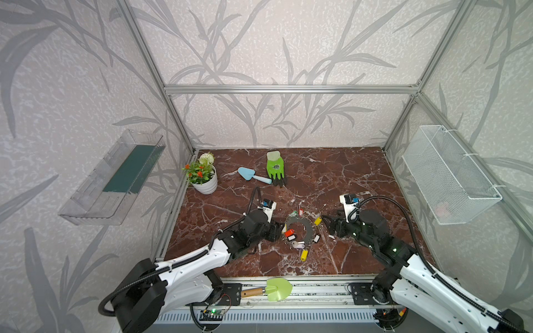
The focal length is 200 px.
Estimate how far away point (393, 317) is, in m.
0.716
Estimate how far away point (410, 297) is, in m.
0.590
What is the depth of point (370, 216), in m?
0.589
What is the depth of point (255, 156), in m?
1.202
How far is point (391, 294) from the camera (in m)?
0.630
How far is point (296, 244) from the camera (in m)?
0.864
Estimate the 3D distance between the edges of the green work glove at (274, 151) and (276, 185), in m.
0.226
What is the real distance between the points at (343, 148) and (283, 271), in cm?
76.8
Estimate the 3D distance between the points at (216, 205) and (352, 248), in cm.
64.8
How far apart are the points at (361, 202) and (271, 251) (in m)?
0.429
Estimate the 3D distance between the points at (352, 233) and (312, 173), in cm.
49.9
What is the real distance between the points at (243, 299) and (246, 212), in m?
0.361
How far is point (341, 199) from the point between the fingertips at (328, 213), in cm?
10.6
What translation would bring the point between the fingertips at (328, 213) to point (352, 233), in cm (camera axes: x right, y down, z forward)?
4.9, 3.8, -11.6
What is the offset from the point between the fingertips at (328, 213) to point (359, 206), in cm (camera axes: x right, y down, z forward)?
7.1, -5.1, -11.9
